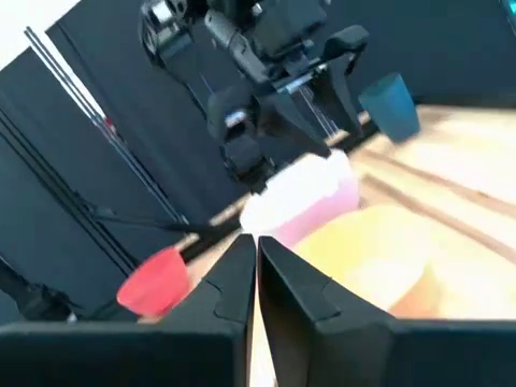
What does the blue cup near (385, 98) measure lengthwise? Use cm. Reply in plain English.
Along its longest axis, the blue cup near (385, 98) measures 11.7 centimetres.
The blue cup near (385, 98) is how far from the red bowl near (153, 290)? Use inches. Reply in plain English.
The 3D distance between the red bowl near (153, 290) and the blue cup near (385, 98) comes to 20.9 inches.
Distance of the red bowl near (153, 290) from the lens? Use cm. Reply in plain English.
Looking through the camera, the red bowl near (153, 290) is about 63.5 centimetres away.
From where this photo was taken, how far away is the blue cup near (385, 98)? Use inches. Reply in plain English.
Seen from the camera, the blue cup near (385, 98) lies at a depth of 23.4 inches.
